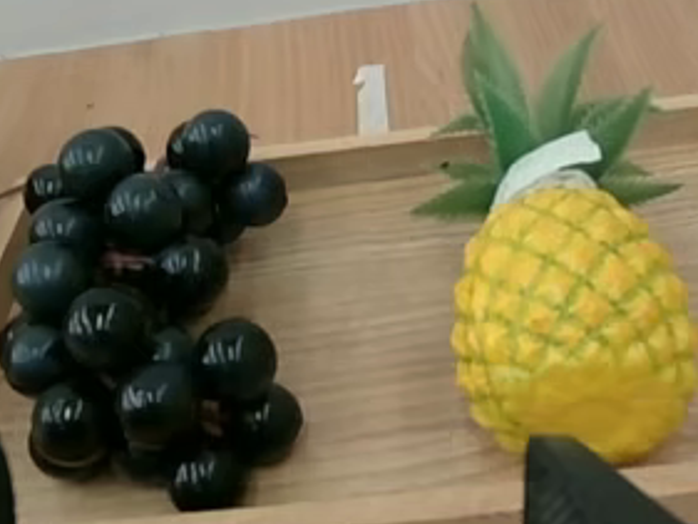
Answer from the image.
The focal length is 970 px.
From the viewpoint of this photo, pixel (413,26) is 18 inches away.
From the viewpoint of this photo, pixel (194,381) is 9 inches away.
From the viewpoint of this photo, pixel (55,376) is 10 inches away.
From the viewpoint of this photo, pixel (60,217) is 11 inches away.
